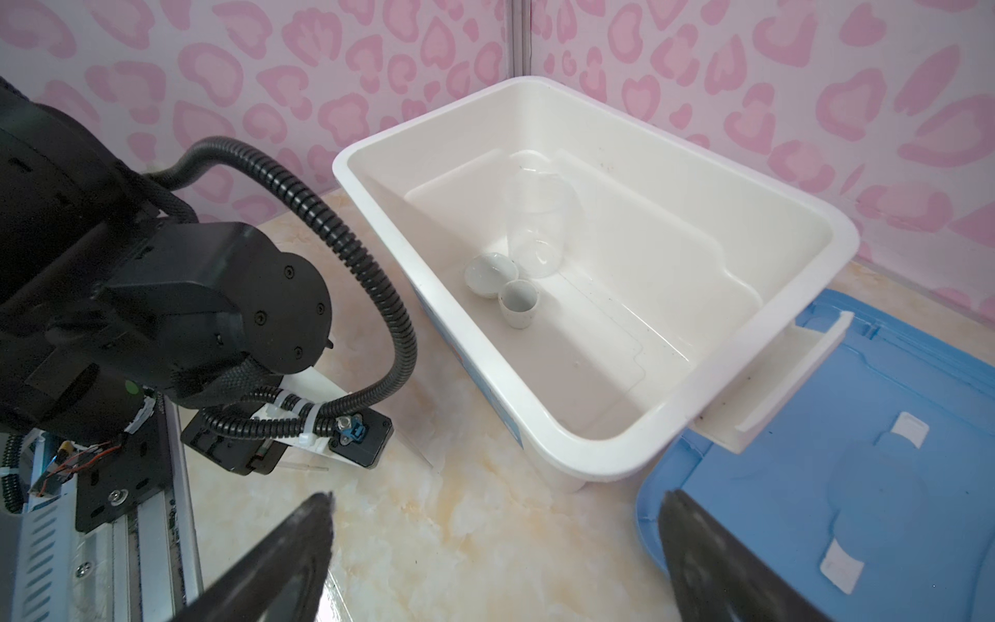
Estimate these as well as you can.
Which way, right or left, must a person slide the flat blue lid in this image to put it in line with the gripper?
left
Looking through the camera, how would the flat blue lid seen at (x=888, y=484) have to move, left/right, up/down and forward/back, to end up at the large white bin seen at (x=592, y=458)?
left 26.9 centimetres, up 7.1 centimetres, back 13.0 centimetres
